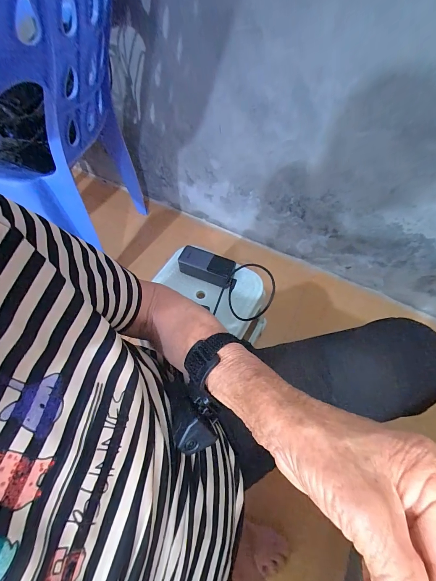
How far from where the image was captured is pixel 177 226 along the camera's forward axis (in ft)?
3.742

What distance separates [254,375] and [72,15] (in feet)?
2.072

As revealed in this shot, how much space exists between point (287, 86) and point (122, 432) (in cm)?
85.5

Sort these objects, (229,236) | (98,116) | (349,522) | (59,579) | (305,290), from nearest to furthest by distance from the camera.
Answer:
(349,522), (59,579), (98,116), (305,290), (229,236)

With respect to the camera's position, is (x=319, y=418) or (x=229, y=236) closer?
(x=319, y=418)

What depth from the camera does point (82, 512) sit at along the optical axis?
166mm

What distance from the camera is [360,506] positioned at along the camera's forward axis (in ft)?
0.406

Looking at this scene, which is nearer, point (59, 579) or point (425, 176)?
point (59, 579)

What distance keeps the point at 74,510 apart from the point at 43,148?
669 millimetres

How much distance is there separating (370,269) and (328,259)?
0.137m

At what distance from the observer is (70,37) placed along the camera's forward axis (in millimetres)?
456

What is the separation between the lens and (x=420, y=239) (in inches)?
30.01

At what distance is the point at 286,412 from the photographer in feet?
0.540

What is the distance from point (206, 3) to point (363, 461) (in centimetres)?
78.8

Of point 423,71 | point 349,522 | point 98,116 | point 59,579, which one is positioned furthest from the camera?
point 98,116

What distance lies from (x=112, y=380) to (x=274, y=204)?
83.3 cm

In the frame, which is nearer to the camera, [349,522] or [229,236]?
[349,522]

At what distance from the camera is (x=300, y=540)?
630 millimetres

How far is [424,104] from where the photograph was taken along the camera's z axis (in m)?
0.570

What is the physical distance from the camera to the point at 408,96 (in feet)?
1.892

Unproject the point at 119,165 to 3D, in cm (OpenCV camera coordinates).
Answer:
(-35.5, -45.4, 98.6)

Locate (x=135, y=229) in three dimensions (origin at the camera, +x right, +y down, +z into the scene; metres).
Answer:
(-0.341, -0.251, 1.125)

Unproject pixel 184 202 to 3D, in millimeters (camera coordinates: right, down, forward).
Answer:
(-136, -353, 1099)
